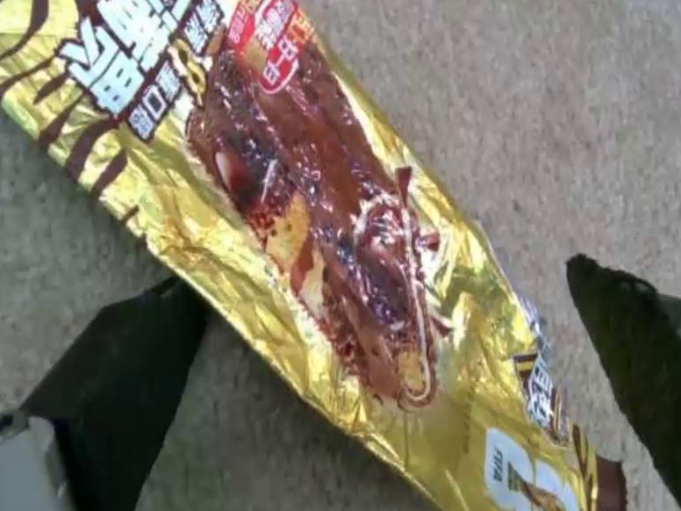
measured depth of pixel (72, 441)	7.0 centimeters.
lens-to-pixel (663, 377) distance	8.5 centimeters.
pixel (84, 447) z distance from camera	7.0 centimeters.
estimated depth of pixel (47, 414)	7.0 centimeters.
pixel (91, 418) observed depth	7.1 centimeters.
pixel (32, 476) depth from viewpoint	6.3 centimeters.
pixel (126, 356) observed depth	8.1 centimeters.
